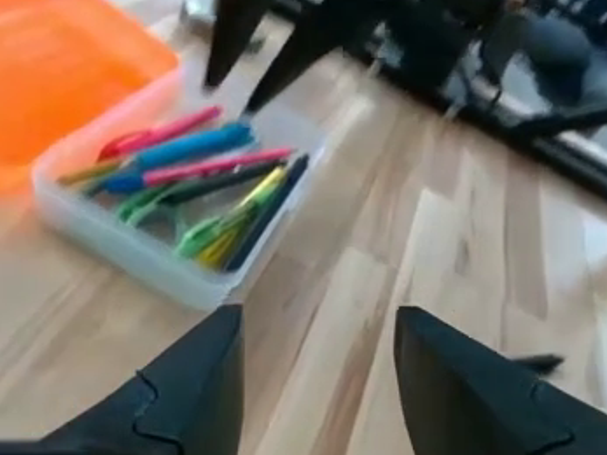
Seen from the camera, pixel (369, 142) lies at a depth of 57 centimetres.
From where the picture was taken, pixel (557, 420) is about 6 centimetres away.
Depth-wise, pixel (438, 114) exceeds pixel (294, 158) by 24 centimetres.
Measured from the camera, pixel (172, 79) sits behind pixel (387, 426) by 11 centimetres.
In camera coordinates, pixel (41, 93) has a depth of 39 centimetres.
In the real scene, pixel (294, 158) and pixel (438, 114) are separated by 31 centimetres, point to point.
